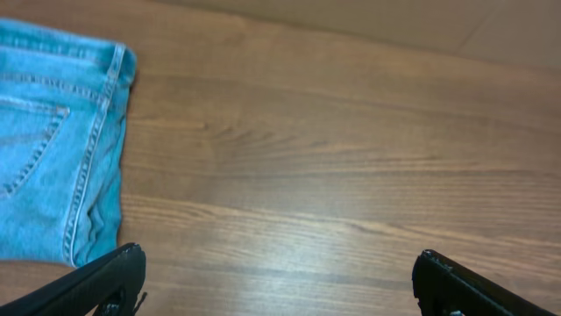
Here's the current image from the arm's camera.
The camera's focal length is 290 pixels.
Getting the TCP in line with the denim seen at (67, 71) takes 27.8 cm left and 1.3 cm up.
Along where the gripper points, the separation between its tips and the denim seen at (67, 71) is 30.6 cm.
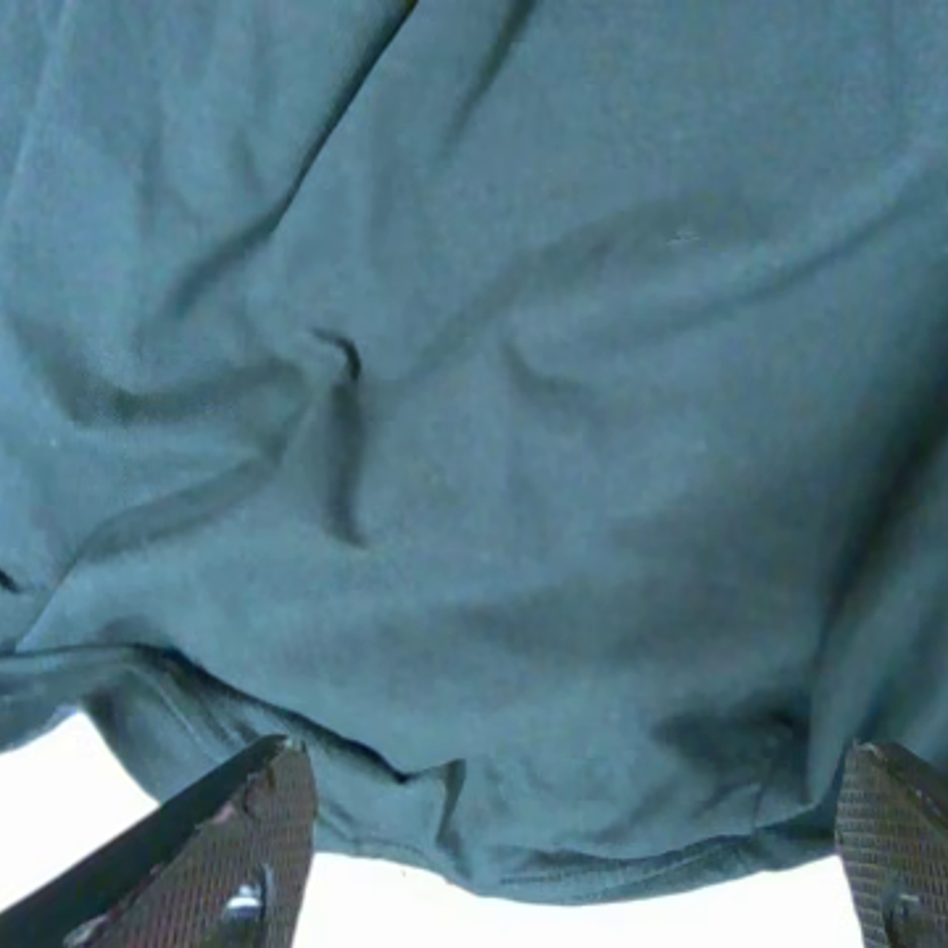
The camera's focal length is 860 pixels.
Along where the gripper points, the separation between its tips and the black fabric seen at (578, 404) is 14.7 cm.
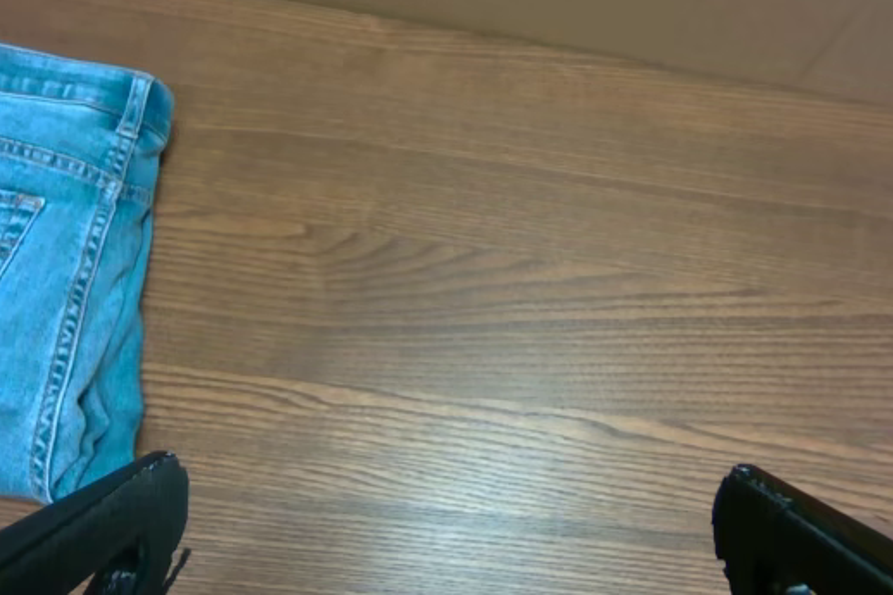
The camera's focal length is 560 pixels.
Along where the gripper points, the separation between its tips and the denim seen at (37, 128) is 30.8 cm.
